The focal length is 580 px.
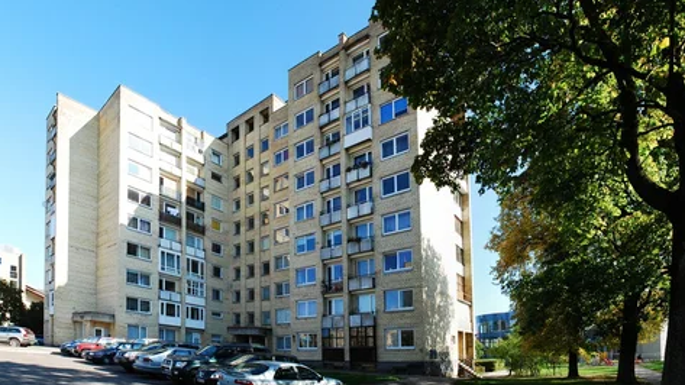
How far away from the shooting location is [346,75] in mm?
43617

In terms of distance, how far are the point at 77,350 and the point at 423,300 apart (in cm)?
2133

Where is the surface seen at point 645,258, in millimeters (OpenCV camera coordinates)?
(9926, 2161, 18570)

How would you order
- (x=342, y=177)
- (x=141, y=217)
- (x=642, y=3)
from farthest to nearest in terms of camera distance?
(x=141, y=217), (x=342, y=177), (x=642, y=3)

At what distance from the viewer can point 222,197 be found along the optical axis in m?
60.6

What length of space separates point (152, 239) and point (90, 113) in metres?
13.5

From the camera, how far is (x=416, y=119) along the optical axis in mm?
37938

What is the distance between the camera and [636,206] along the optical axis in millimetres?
19324

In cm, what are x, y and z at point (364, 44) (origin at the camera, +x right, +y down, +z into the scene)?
(166, -1125, 4347)

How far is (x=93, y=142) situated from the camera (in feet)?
175

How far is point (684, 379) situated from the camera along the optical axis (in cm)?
1092

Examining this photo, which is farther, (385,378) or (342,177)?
(342,177)

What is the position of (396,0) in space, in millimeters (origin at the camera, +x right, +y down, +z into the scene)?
(1214, -4336, 12921)

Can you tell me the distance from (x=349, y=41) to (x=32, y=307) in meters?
44.8

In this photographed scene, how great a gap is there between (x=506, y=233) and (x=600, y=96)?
20.6 metres

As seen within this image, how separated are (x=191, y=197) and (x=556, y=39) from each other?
49.9 metres

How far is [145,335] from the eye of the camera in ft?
159

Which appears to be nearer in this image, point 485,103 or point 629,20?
point 629,20

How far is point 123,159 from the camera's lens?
49.8 metres

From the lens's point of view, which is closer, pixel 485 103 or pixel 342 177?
pixel 485 103

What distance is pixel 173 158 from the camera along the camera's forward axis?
56.1 meters

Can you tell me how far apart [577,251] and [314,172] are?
25.8m

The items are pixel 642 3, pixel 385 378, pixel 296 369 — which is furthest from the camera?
pixel 385 378
